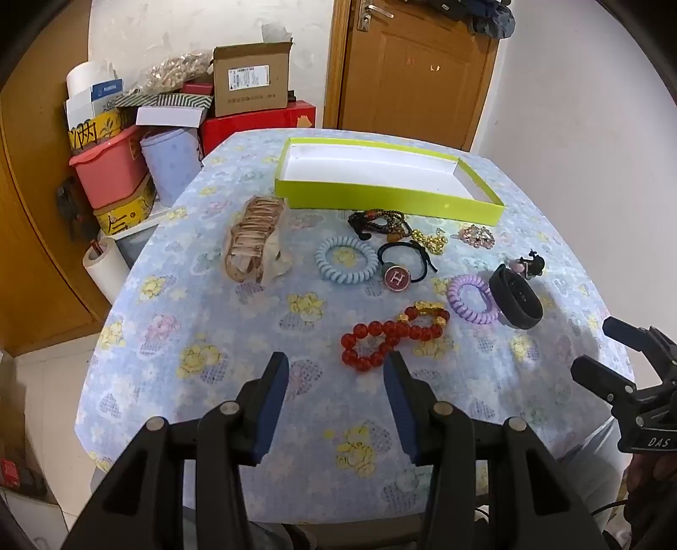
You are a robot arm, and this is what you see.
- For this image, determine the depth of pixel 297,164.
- 0.338 m, roughly.
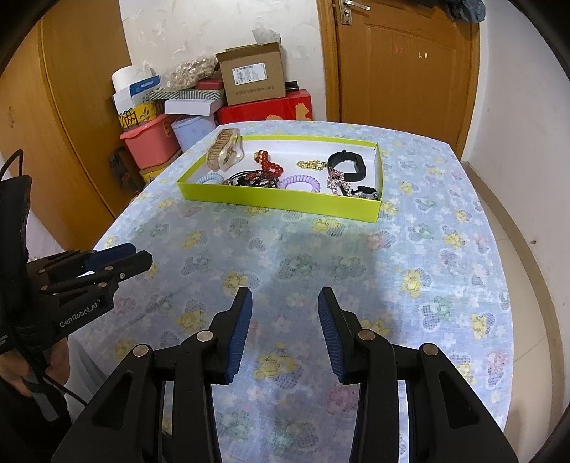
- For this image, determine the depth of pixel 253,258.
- 0.223 m, roughly.
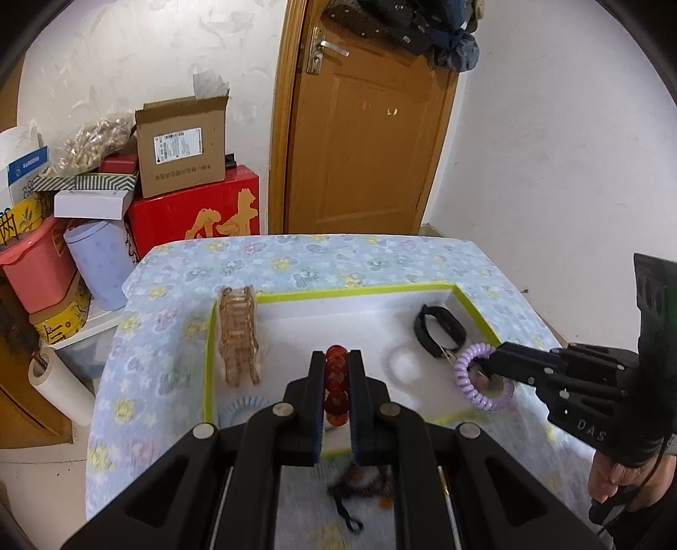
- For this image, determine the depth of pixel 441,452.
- 0.064 m, roughly.
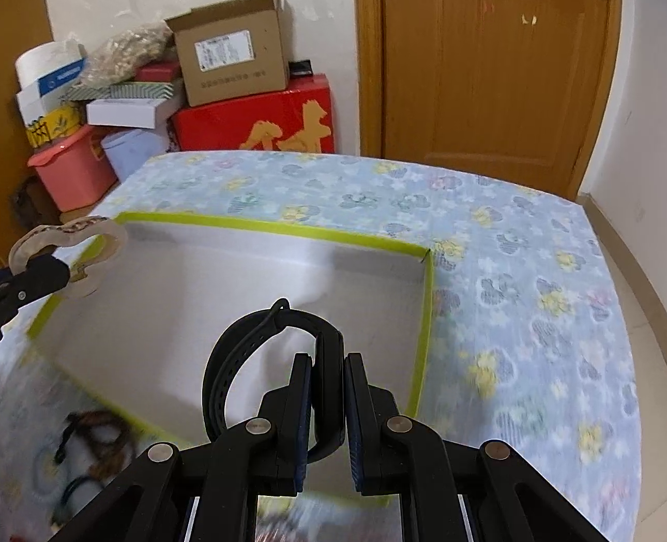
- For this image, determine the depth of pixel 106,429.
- 0.146 m, roughly.
